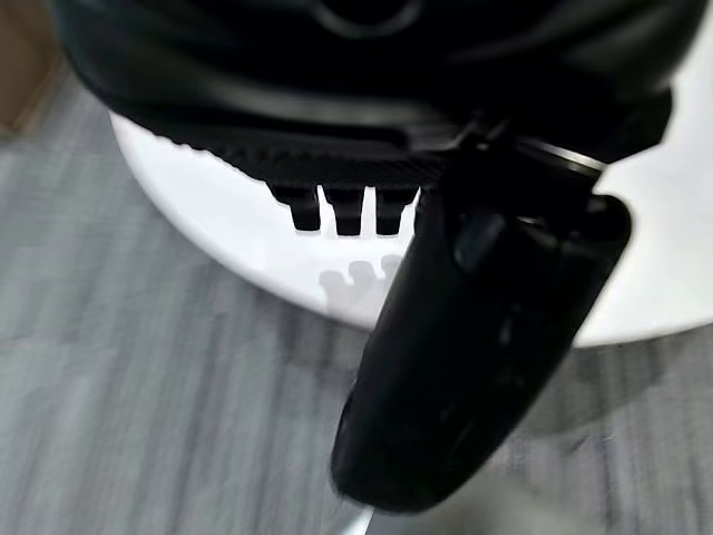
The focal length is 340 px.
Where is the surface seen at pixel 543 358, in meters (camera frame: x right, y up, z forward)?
(0.031, -0.014, 0.061)

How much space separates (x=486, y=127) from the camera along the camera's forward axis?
0.053 metres

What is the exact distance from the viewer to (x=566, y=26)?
0.040 metres

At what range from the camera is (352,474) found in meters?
0.088

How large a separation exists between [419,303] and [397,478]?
46 mm

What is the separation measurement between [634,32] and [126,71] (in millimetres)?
65

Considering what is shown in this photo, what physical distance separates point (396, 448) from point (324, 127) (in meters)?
0.069

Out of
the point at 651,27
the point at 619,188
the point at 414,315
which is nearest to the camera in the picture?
the point at 651,27

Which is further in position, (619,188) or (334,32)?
(619,188)

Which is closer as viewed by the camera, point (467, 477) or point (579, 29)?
point (579, 29)

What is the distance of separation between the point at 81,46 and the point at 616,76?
0.231 feet

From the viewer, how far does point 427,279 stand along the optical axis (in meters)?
0.065

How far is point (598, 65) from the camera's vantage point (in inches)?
1.70

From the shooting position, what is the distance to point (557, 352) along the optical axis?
0.202 ft

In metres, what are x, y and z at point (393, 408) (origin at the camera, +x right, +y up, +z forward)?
(0.005, -0.028, 0.074)

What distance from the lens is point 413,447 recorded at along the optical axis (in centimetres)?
7.6

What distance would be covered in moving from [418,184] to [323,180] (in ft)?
0.069

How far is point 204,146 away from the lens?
62 mm

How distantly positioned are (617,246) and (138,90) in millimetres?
77

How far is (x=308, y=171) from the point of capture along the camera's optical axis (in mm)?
72

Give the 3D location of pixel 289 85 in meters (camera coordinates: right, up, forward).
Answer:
(-0.012, 0.027, 0.047)

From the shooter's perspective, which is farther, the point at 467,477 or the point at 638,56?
the point at 467,477

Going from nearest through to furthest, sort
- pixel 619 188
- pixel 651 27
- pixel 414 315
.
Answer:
1. pixel 651 27
2. pixel 414 315
3. pixel 619 188
